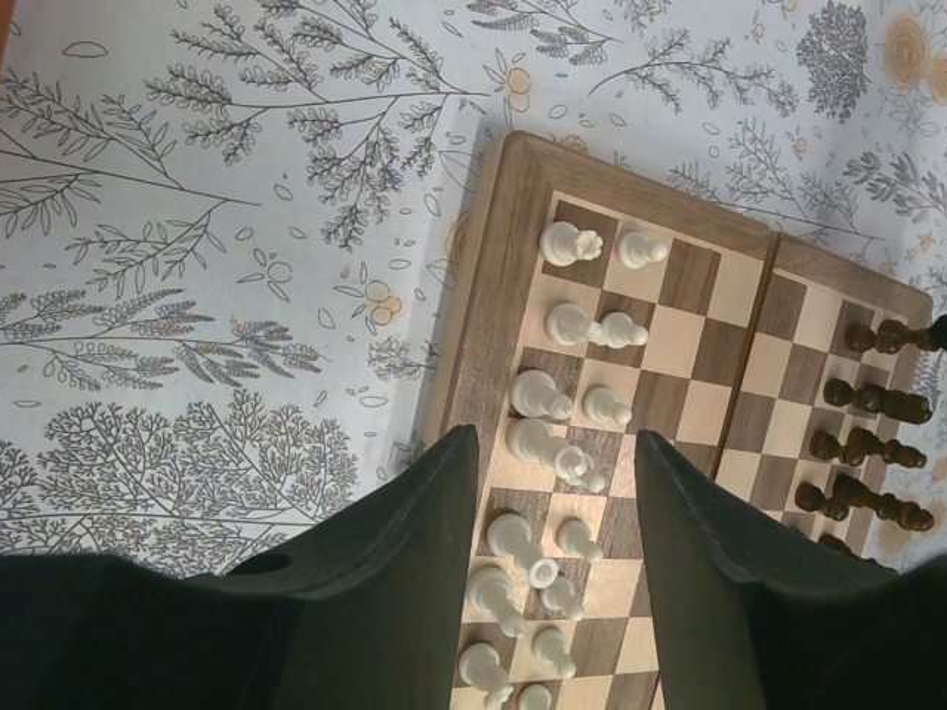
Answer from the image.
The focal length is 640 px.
Need the left-right offset of the board seen at column 697, row 296 wrt the fingertips.
A) right: 6 cm
B) left: 6 cm
=> A)
What left-right shift would put the TCP in line with the dark pawn seen at column 811, row 499?
A) left: 14 cm
B) right: 14 cm
=> B)
How far do the arm's fingertips sit from the cream-white chessmen seen at column 567, row 244?
A) 37 cm
B) 21 cm
C) 12 cm
=> C)
